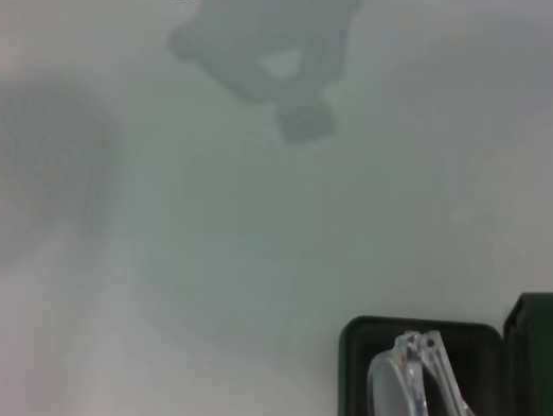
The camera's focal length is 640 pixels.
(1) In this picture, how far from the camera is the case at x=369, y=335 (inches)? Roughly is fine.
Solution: Around 10 inches
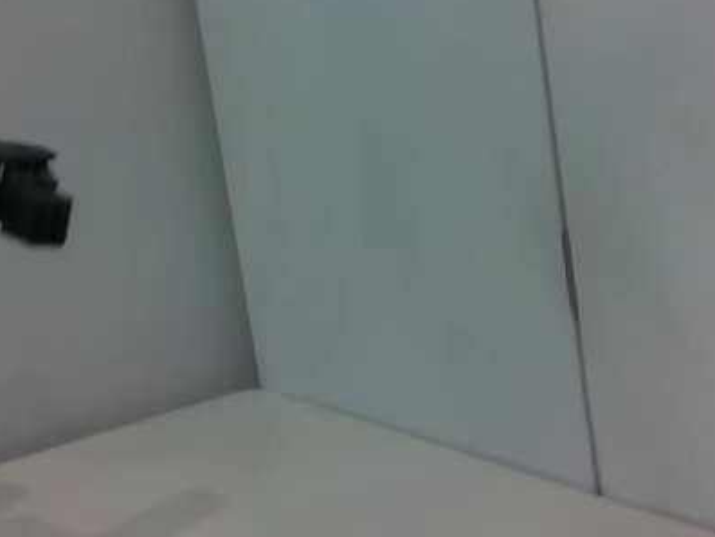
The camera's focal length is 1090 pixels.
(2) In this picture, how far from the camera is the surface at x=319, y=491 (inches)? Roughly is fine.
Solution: Around 27 inches
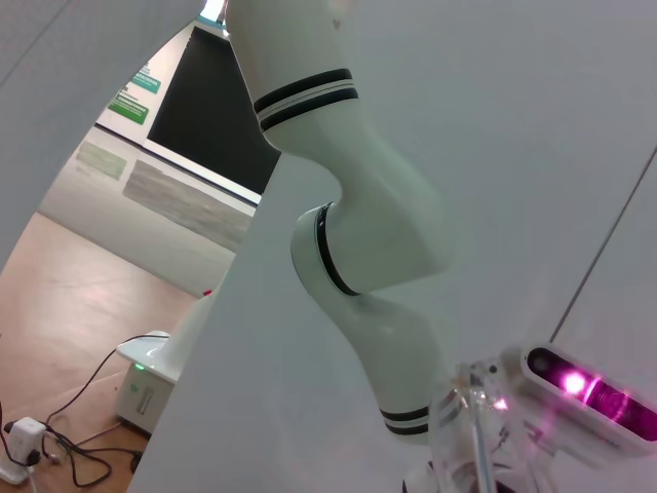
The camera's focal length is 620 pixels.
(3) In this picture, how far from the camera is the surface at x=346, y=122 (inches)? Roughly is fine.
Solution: Around 16 inches
